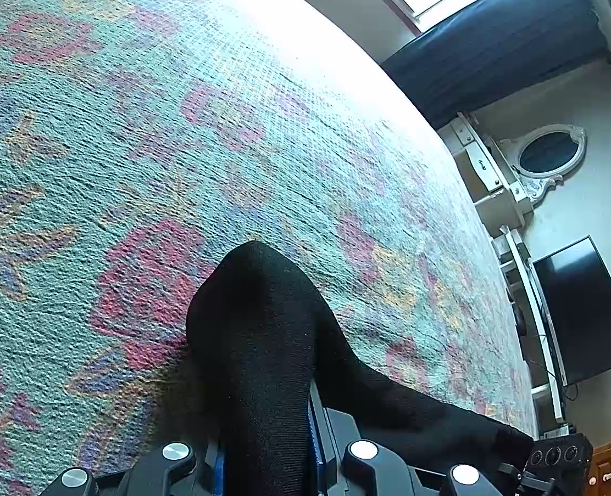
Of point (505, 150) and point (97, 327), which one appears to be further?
point (505, 150)

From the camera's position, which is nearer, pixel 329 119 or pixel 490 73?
pixel 329 119

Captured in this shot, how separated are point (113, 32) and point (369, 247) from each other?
26.6 cm

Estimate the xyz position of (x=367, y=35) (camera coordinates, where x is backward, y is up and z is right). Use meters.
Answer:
(-2.724, 2.062, 0.642)

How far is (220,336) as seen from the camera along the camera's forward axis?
104mm

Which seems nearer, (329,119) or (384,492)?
(384,492)

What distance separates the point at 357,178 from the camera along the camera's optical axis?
0.352 metres

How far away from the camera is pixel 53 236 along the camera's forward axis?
0.310 ft

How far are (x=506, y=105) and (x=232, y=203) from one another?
358.9 cm

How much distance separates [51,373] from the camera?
0.074 metres

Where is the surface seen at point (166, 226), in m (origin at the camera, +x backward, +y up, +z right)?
(-0.137, 0.010, -0.060)

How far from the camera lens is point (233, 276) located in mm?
117

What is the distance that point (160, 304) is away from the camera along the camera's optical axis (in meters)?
0.117

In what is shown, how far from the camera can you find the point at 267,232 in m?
0.189

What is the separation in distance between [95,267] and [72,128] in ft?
0.237

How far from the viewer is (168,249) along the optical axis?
0.133 m

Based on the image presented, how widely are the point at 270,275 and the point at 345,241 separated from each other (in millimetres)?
143

